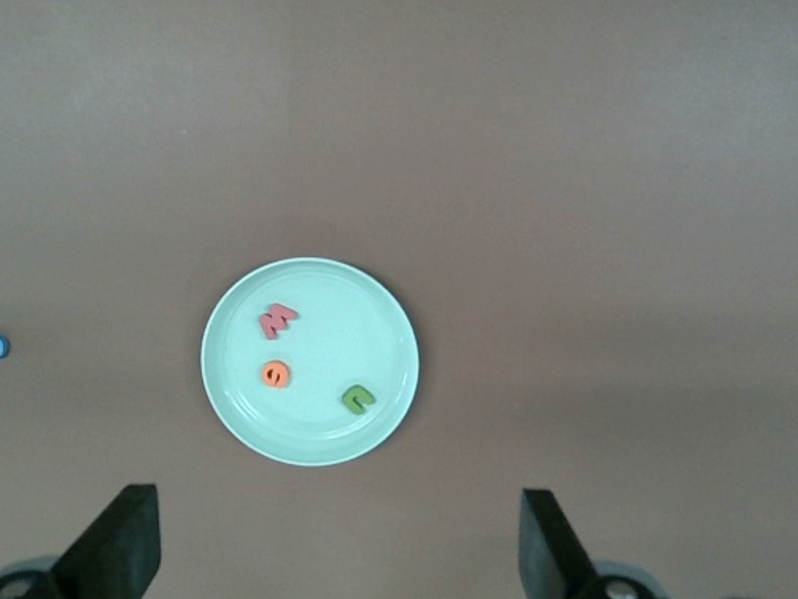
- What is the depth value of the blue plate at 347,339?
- 58 cm
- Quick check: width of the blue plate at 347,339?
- 20 cm
